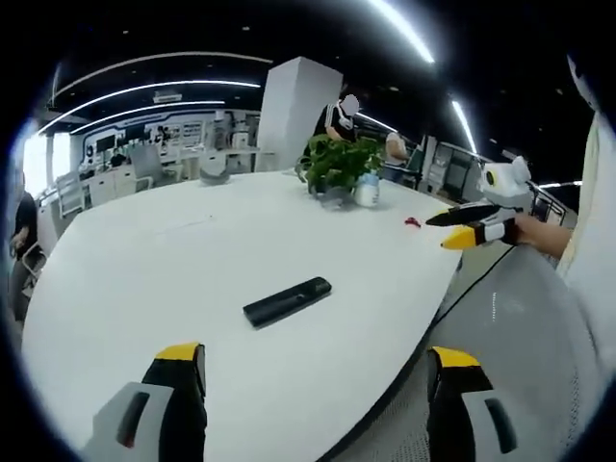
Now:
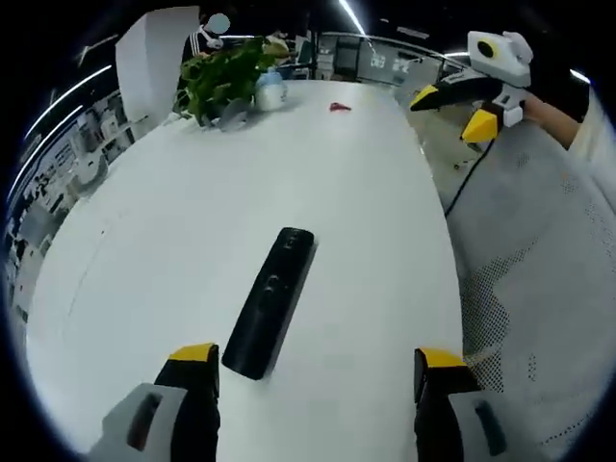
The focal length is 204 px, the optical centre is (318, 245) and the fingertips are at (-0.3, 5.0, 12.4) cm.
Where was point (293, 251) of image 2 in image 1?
[316, 289]
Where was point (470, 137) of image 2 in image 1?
[449, 245]
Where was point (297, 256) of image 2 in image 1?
[315, 292]
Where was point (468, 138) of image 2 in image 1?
[447, 246]
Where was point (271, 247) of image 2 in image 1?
[307, 281]
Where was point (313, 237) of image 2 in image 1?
[331, 288]
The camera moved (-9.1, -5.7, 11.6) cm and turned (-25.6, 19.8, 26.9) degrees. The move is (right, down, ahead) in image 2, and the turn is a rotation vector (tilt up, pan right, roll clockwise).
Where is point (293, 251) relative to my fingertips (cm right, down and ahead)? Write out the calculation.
Match in image 1: (316, 289)
Lens distortion: small
Without the rotation = (316, 289) rotated by (25.6, -19.8, -26.9) degrees = (243, 212)
Disparity in x = 243 − 293 = -50 px
Pixels from centre = 243 − 318 = -75 px
Depth = (focal length × move right − pixels from centre × move ahead) ÷ disparity = (204 × (-9.1) − (-75) × 11.6) ÷ (-50) = (-1856.4 − (-870)) ÷ (-50) = -986.4 ÷ (-50) = 19.7 cm
Right of the camera = (x − centre x) × depth ÷ focal length = (293 − 318) × 19.7 ÷ 204 = -2.4 cm
Down from the camera = (y − centre y) × depth ÷ focal length = (251 − 245) × 19.7 ÷ 204 = 0.6 cm
Offset = (right, down, depth) − fingertips = (-2.4, 0.6, 19.7) − (-0.3, 5.0, 12.4) = (-2.1, -4.4, 7.3) cm
Between the fingers? no
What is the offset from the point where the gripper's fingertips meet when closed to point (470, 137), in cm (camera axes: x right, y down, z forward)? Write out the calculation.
Match in image 1: (449, 245)
Lens distortion: too large to triangulate
Depth ≈ 13.1 cm
Right of the camera ≈ 14.3 cm
Down from the camera ≈ -10.3 cm
Offset = (right, down, depth) − fingertips = (14.3, -10.3, 13.1) − (-0.3, 5.0, 12.4) = (14.6, -15.3, 0.7) cm
Between the fingers? no
